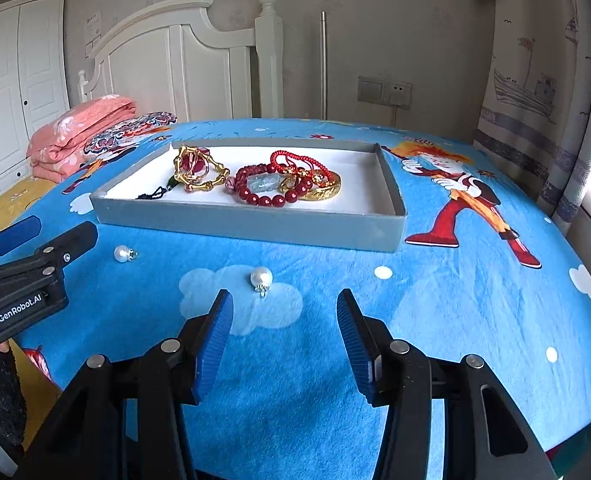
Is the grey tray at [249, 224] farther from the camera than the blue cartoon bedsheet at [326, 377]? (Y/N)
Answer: Y.
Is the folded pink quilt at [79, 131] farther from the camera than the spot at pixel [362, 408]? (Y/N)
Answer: Y.
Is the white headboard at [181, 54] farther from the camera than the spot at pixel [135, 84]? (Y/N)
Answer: N.
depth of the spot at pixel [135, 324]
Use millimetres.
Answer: 136 mm.
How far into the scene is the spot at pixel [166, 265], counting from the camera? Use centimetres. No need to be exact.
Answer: 18 cm.
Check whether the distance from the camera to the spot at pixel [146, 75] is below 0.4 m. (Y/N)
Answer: N.
